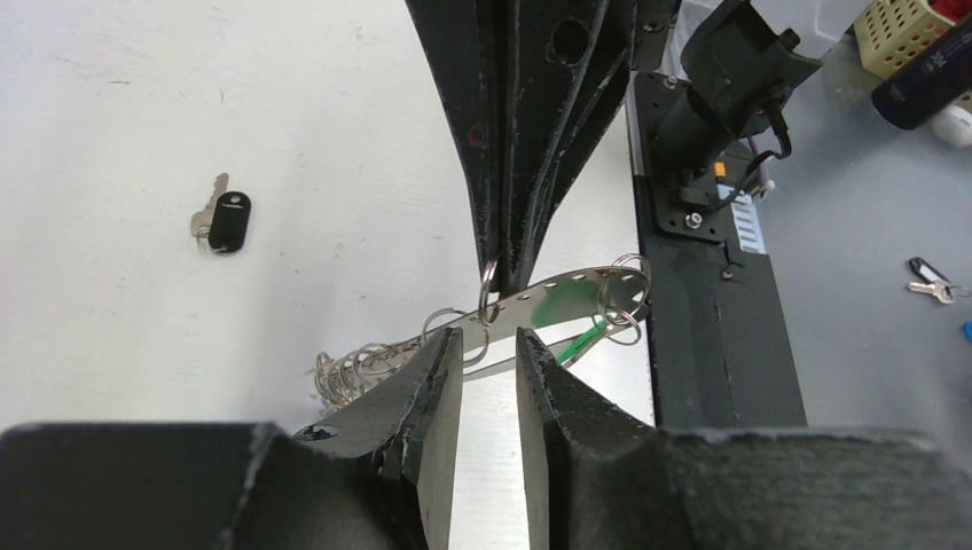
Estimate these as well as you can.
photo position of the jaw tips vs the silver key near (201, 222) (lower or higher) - lower
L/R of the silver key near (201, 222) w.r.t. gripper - left
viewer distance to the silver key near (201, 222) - 33.2 cm
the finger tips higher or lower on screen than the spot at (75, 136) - lower
